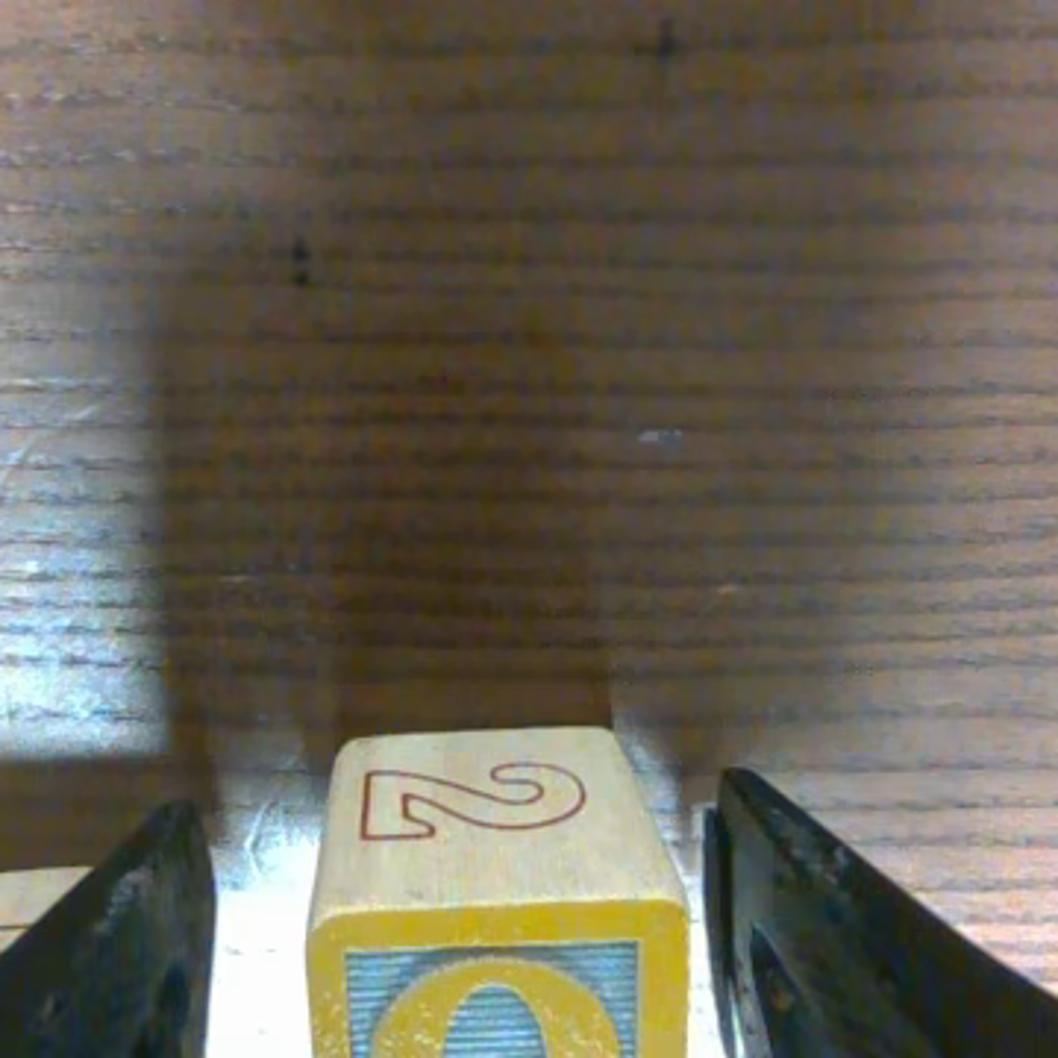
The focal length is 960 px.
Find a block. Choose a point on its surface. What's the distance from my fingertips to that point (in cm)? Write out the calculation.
Where the fingertips would meet: at (435, 875), depth: about 9.5 cm
Block: at (501, 897), depth: about 7.4 cm
Ahead = object depth - fingertip depth = 7.4 - 9.5 = -2.1 cm
Right of the fingertips: about 0.5 cm
Down from the fingertips: about -0.6 cm
Straight-line distance = sqrt(ahead^2 + right^2 + down^2) = sqrt((-2.1)^2 + 0.5^2 + (-0.6)^2) = 2.2 cm
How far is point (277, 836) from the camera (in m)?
0.10
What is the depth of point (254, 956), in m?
0.11
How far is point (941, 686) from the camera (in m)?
0.10
